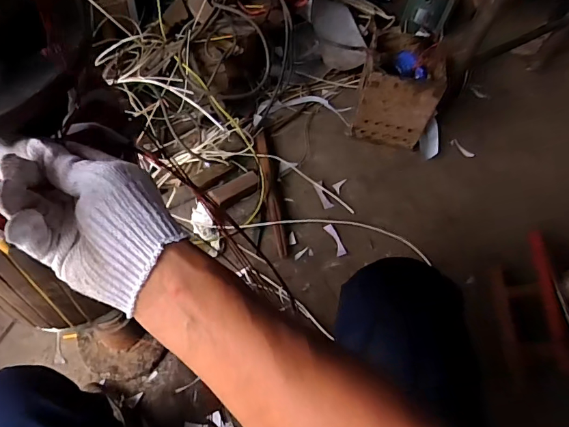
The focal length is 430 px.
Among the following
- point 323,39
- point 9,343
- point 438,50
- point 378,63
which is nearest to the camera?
point 9,343

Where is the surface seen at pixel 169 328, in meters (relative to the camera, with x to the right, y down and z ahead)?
(-0.077, 0.076, 0.281)

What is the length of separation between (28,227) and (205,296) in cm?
12.0

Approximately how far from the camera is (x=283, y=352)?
0.291 meters

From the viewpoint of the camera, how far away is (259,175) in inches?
44.31

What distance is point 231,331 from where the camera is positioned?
0.284 metres

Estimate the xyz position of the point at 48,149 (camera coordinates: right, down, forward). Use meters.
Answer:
(-0.167, -0.045, 0.288)

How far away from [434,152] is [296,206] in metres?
0.450

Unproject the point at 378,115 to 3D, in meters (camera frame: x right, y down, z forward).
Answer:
(0.250, -0.269, 1.202)

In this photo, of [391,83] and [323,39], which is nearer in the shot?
[391,83]

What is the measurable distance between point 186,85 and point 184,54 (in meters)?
0.079

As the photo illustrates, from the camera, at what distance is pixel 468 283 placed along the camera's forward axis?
1.073 m

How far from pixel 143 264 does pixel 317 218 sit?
0.858 metres

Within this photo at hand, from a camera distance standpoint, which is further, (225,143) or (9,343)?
(225,143)

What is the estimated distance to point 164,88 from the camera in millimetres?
1138

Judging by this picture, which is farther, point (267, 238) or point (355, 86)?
point (355, 86)

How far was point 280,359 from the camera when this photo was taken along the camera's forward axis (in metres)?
0.288

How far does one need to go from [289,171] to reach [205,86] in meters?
0.320

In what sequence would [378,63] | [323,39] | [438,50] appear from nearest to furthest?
1. [378,63]
2. [438,50]
3. [323,39]

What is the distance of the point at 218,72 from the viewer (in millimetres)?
1123

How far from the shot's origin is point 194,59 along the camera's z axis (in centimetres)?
111.9

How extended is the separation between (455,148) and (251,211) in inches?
24.54

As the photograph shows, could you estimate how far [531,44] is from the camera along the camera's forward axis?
146.6cm
